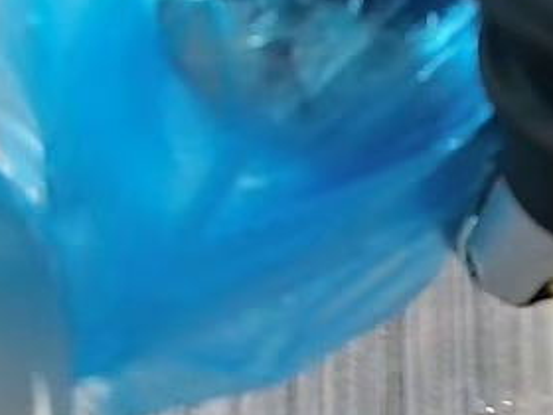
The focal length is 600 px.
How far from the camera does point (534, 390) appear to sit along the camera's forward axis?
2.184 feet

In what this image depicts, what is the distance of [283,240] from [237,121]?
2.0 cm

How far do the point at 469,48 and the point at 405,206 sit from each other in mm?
27

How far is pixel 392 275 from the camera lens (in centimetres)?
10.9

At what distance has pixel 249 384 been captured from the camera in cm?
13.1

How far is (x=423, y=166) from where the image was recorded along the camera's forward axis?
0.09 metres

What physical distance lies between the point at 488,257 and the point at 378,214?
0.064 ft

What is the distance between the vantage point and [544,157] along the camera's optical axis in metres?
0.06

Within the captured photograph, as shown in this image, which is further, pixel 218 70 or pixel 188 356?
pixel 188 356

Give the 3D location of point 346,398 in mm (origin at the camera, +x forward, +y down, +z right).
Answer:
(604, 195, 71)

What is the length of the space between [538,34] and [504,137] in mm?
20

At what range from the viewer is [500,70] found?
0.198 ft

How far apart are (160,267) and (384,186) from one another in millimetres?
39

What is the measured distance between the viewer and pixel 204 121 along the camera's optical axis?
3.66 inches

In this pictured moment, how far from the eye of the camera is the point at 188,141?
0.10 meters

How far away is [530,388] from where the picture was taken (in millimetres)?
664

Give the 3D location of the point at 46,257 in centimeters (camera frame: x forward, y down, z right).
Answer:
(12.0, 0.9, -4.0)

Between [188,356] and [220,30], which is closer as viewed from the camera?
[220,30]

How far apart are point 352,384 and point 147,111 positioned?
1.829 ft

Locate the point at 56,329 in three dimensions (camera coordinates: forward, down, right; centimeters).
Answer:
(12.2, 2.3, -3.9)
